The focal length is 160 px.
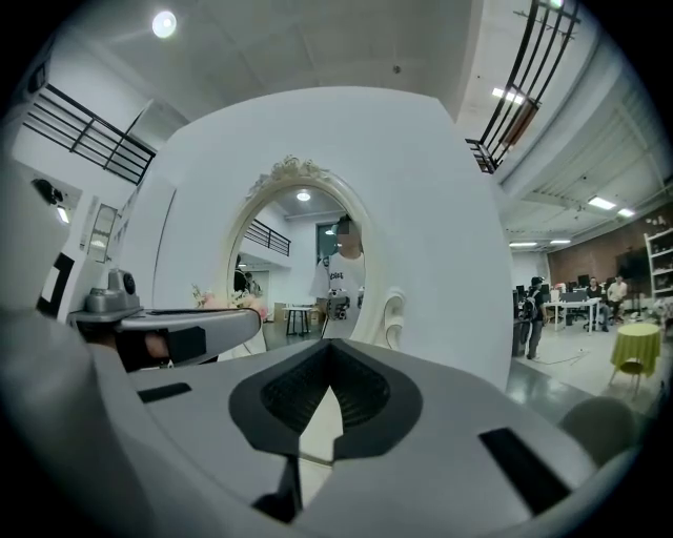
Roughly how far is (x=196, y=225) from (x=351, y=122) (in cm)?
80.9

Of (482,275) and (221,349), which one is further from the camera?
(482,275)

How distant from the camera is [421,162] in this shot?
0.400m

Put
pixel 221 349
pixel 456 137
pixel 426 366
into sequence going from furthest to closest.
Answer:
pixel 456 137, pixel 221 349, pixel 426 366

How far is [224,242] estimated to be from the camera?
48.4 centimetres

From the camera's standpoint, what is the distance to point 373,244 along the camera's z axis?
0.364m

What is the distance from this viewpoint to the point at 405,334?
32.8 centimetres

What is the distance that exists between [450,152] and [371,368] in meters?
0.650

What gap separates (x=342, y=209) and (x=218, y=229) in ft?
1.638

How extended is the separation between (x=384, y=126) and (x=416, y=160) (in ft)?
0.637

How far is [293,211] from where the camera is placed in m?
0.483

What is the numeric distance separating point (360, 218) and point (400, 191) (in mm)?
143

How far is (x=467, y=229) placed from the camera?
0.347 metres

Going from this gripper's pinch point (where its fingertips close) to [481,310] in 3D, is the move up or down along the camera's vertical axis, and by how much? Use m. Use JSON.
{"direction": "down", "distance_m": 0.061}

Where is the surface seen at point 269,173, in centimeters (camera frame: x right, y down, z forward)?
(-23.2, -32.3, 49.1)

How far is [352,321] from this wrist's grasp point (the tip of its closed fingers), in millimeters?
290

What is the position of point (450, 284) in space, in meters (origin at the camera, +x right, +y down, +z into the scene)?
(0.278, 0.046, 0.333)

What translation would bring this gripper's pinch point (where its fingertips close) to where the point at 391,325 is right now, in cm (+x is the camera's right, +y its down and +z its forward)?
(12.9, 7.7, 21.4)

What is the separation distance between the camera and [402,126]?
437mm

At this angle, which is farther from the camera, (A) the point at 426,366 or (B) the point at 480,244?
(B) the point at 480,244

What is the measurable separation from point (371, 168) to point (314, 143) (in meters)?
0.239

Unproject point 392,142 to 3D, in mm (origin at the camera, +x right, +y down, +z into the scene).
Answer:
(188, -404, 427)

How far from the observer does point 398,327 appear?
0.318 metres

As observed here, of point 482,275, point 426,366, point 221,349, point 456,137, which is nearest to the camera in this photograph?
point 426,366

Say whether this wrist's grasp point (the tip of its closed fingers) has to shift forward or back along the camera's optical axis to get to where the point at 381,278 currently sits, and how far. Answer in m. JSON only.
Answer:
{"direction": "forward", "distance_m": 0.238}

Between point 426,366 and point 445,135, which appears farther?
point 445,135

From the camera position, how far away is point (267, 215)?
502 mm
